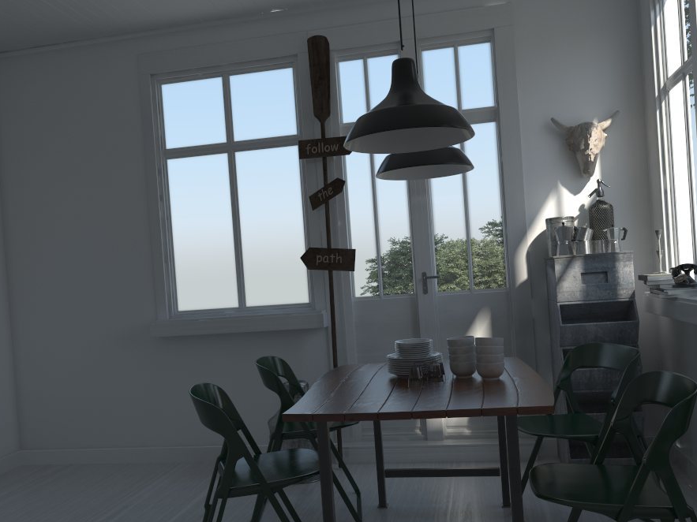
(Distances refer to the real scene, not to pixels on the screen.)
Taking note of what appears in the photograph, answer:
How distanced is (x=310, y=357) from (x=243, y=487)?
2618mm

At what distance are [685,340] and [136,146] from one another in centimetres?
451

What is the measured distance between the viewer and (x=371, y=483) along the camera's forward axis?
16.1 ft

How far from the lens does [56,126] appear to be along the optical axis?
241 inches

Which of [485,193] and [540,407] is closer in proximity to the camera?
[540,407]

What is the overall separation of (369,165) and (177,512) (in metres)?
2.99

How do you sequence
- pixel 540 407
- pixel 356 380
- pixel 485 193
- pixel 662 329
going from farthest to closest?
pixel 485 193, pixel 662 329, pixel 356 380, pixel 540 407

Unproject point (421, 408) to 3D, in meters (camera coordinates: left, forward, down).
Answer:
(-0.29, 2.82, 0.60)

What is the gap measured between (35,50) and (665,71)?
509 cm

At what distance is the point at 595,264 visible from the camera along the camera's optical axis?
15.5ft

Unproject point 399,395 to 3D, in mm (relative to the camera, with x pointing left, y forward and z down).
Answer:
(-232, 3207, 620)

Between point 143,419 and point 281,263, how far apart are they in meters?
1.82

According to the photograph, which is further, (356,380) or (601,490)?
(356,380)

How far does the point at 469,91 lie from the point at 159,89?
2602 mm

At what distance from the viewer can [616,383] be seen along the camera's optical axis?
4666mm

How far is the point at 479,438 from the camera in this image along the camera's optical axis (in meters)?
5.48

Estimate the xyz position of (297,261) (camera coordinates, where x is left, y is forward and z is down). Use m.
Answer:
(0.43, 5.80, 0.00)

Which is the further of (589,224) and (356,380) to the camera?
(589,224)

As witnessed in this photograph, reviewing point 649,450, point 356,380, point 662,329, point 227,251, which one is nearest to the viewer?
point 649,450

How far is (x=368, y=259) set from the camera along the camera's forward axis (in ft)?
18.7

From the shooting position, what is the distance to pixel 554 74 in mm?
5402

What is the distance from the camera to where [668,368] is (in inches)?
199

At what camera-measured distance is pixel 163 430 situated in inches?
233
